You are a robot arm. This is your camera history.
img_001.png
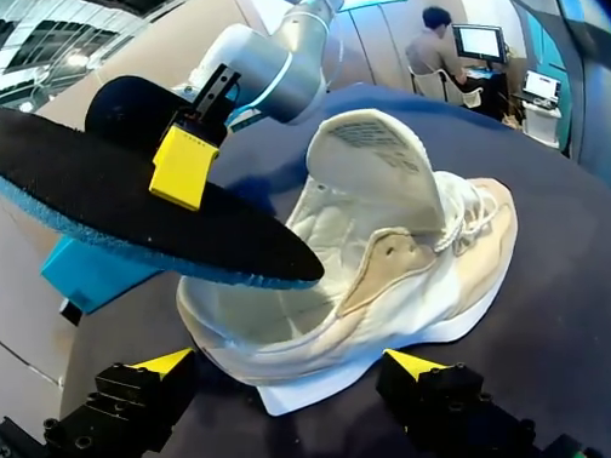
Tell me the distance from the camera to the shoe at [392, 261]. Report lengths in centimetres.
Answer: 11.6
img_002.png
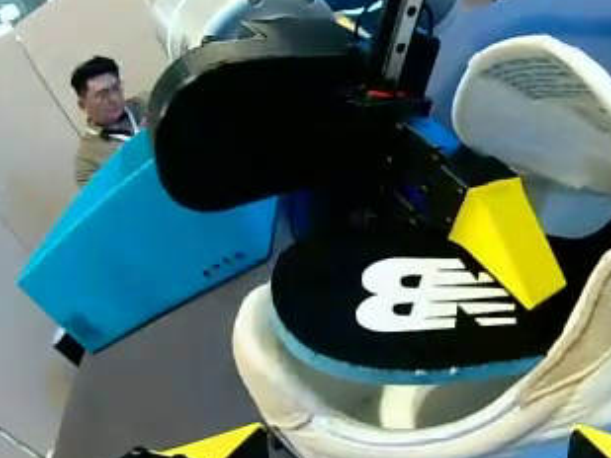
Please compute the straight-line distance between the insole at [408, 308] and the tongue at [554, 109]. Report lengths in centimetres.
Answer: 7.3
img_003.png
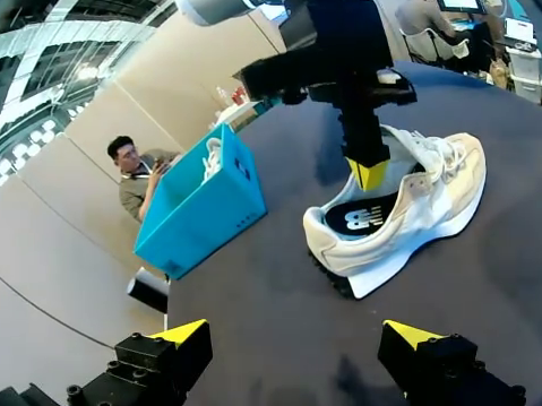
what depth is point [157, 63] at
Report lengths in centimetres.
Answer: 198.8
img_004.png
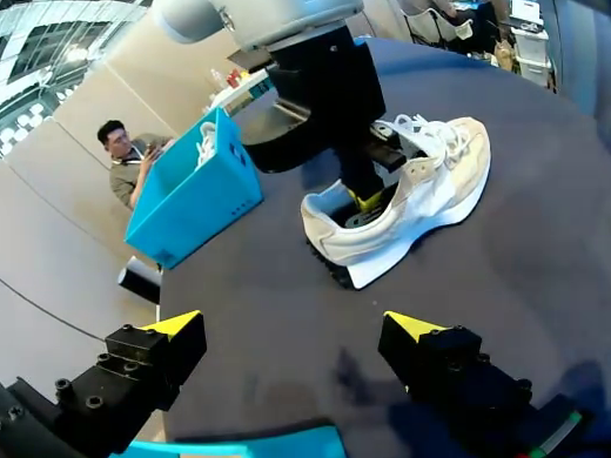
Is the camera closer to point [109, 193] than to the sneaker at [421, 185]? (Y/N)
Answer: N
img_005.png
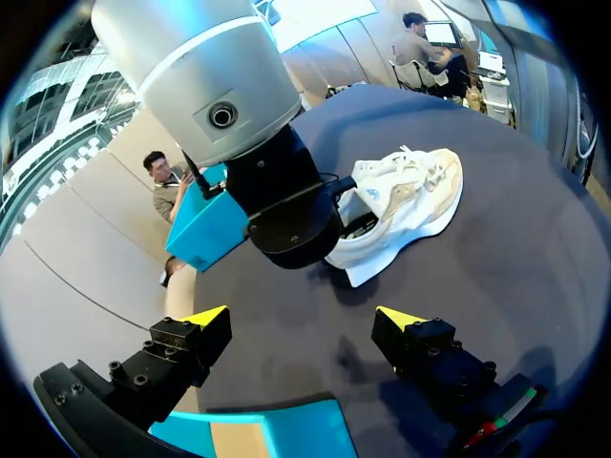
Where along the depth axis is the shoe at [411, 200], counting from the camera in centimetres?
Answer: 21.9
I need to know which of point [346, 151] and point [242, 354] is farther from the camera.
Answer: point [346, 151]
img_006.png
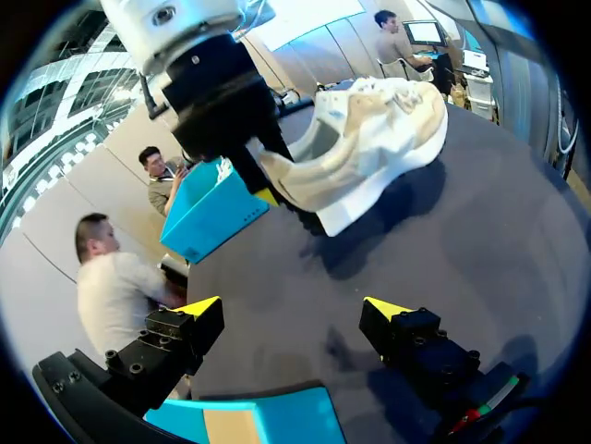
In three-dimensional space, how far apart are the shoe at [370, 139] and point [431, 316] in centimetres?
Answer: 16.2
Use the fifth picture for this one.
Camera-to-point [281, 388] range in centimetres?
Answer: 24.6
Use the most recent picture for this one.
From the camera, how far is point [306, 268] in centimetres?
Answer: 33.9
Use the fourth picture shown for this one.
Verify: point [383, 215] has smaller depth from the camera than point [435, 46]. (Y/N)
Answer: Y
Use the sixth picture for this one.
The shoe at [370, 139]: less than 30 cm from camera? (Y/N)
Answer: Y
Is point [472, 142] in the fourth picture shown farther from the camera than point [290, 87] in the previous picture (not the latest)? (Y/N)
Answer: Y
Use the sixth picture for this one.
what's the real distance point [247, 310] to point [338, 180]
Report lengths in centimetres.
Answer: 29.9
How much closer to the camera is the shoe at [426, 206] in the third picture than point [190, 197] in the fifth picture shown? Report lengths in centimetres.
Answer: 48.5
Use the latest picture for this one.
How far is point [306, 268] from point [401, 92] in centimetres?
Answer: 31.0
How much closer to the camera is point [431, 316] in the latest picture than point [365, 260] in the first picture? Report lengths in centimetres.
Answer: 5.2
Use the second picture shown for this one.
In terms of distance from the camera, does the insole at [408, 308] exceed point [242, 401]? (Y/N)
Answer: N
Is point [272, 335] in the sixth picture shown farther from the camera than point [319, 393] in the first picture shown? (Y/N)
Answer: Y
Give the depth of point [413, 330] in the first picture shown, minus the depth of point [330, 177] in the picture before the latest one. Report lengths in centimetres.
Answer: -33.3
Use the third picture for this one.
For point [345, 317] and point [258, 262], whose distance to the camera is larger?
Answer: point [258, 262]
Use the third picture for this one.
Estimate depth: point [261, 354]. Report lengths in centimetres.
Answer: 29.2
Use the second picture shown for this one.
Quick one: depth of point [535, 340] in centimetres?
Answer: 9.8
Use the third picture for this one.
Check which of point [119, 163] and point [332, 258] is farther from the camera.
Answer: point [119, 163]
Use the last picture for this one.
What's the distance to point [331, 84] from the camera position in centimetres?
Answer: 155.9
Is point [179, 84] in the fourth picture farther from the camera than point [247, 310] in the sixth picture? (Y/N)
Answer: Y
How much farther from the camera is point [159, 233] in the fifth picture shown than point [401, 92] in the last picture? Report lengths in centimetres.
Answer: 166.7
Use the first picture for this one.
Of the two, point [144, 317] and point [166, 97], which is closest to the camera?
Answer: point [166, 97]
